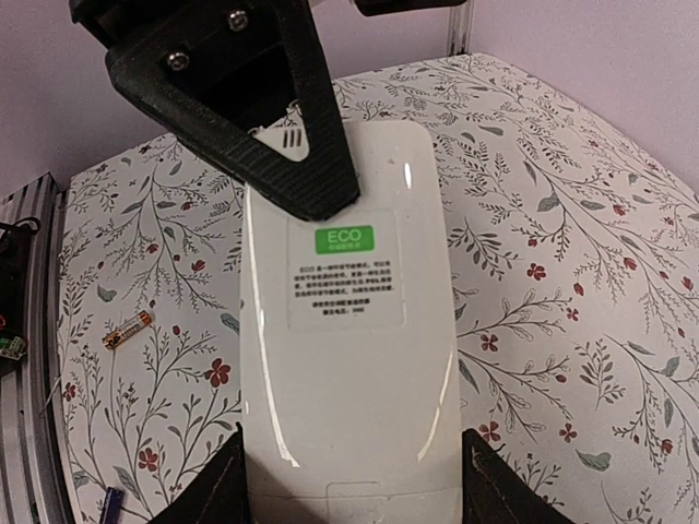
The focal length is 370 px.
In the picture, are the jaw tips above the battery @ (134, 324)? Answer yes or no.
no
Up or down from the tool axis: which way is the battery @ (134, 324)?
down
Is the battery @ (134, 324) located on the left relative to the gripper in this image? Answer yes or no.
yes
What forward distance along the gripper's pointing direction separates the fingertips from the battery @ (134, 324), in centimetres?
14 centimetres
